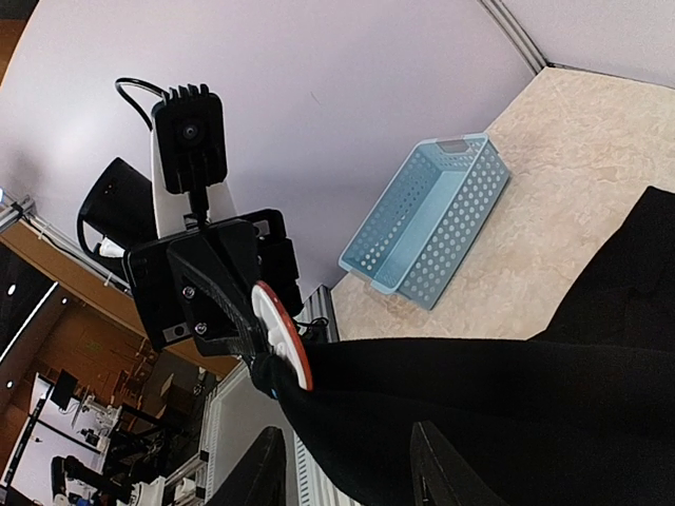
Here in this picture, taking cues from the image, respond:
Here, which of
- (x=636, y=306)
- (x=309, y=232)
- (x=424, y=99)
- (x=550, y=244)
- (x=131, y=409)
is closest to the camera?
(x=636, y=306)

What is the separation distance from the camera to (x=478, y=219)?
0.526 metres

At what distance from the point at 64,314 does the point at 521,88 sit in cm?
588.4

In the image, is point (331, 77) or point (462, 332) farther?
point (331, 77)

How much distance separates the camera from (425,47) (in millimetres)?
627

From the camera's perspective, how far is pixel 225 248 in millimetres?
172

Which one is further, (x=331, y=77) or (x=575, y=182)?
(x=331, y=77)

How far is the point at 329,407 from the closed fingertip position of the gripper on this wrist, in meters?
0.020

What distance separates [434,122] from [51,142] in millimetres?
838

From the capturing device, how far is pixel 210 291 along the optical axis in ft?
0.510

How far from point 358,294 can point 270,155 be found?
32.9 cm

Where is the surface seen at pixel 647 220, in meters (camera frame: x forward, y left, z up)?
(0.298, -0.341, 0.037)

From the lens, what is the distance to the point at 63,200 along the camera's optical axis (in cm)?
64.8

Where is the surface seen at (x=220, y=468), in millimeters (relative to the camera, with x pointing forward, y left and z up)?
(716, 283, -509)

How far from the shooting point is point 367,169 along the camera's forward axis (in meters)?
0.735

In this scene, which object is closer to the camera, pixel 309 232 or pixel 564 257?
pixel 564 257

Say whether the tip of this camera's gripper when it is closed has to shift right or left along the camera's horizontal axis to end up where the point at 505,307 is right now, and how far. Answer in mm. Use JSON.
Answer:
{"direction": "right", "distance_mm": 208}

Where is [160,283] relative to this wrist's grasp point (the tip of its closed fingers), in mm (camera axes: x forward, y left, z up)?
(89, 100, 37)

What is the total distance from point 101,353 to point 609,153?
19.185 feet

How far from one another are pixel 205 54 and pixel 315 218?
1.350ft

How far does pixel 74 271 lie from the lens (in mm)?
1361

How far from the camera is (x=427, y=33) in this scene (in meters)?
0.612

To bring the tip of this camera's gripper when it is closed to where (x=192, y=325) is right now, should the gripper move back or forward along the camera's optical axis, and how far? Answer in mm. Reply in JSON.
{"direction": "forward", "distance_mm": 82}

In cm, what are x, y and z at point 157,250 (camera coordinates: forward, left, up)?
(17.8, 9.9, 0.2)

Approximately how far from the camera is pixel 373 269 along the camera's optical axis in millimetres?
694

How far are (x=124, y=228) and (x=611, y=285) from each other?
443mm

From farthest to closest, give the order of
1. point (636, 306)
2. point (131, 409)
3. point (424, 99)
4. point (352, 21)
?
point (131, 409) > point (424, 99) > point (352, 21) > point (636, 306)
